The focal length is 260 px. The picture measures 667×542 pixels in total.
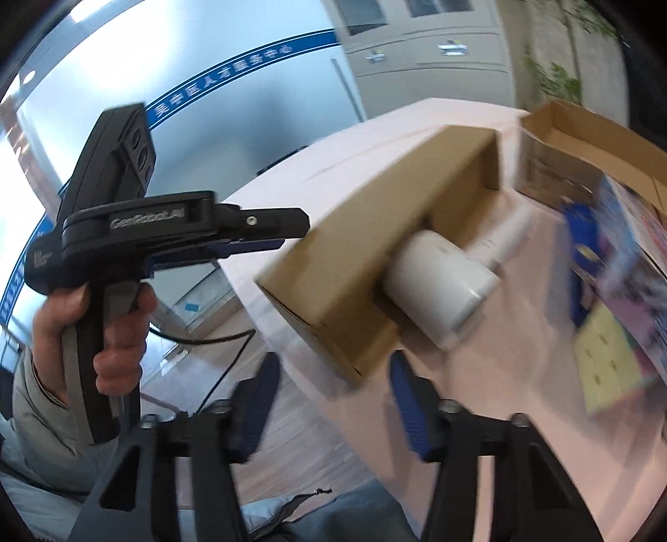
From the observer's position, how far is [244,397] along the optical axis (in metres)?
0.08

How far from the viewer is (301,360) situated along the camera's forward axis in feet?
0.63

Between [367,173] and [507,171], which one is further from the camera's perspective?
[367,173]

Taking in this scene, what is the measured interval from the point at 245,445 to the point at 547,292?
0.728ft

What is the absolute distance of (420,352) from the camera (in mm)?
168

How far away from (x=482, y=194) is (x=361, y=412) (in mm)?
243

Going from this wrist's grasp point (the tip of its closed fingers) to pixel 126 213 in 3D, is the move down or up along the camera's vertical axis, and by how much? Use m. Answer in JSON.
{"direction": "up", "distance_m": 0.067}

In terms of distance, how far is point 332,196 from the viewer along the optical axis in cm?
33.7

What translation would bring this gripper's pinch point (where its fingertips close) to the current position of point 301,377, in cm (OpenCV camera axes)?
(-2.5, 3.2, 5.5)

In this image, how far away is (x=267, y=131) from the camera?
1.23 meters

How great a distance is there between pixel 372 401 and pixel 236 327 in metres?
1.34

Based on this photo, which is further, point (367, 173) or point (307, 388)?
point (367, 173)

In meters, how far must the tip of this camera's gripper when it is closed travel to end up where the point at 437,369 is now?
0.08

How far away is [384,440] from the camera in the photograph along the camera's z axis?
13.6 cm

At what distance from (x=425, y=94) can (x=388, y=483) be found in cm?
109.9

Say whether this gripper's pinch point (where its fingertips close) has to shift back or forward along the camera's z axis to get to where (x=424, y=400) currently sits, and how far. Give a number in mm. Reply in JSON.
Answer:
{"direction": "back", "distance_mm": 47}

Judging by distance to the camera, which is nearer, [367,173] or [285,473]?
[367,173]

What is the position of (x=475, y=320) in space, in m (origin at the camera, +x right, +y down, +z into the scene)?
(0.104, 0.025, 0.167)

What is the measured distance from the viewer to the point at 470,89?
574 mm

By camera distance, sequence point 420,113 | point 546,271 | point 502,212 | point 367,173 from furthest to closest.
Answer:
1. point 420,113
2. point 367,173
3. point 502,212
4. point 546,271

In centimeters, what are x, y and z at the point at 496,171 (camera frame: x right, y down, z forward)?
(17.4, -12.4, 21.3)

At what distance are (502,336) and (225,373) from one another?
50.55 inches

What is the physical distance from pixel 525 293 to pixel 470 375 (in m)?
0.08

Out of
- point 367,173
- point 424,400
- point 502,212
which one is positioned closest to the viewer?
point 424,400

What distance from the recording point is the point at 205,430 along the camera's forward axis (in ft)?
0.21

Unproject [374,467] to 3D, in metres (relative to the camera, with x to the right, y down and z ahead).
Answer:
(0.025, 0.109, 0.125)

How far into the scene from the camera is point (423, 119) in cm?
47.4
